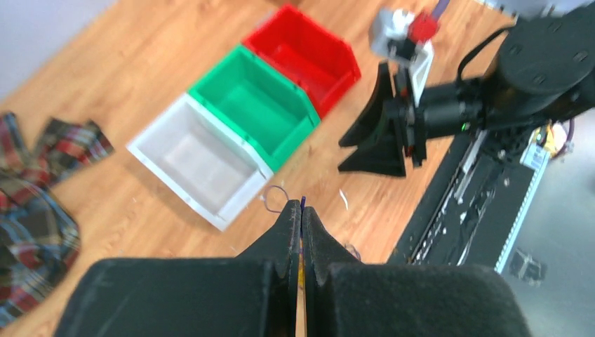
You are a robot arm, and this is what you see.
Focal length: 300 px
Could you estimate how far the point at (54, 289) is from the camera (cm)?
Approx. 44.6 centimeters

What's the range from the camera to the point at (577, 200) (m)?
Approx. 0.533 meters

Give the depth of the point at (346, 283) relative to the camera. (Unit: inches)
Approx. 1.3 inches

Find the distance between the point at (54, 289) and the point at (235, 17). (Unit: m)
Approx. 0.564 meters

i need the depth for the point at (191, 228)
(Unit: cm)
Approx. 48.4 centimeters

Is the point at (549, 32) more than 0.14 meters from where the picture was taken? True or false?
True

